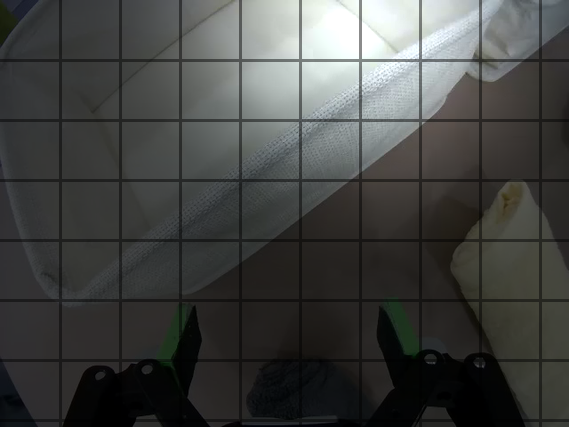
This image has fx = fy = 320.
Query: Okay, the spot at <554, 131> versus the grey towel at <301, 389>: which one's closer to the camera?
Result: the grey towel at <301, 389>
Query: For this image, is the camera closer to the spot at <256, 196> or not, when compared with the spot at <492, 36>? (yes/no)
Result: yes
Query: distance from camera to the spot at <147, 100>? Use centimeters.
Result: approx. 27.0 cm
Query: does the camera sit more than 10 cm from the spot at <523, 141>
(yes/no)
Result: yes
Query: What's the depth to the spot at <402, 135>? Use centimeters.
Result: approx. 22.1 cm
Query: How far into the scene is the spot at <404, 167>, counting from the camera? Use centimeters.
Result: approx. 23.7 cm
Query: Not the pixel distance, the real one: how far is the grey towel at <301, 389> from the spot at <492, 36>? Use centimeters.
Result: approx. 28.3 cm
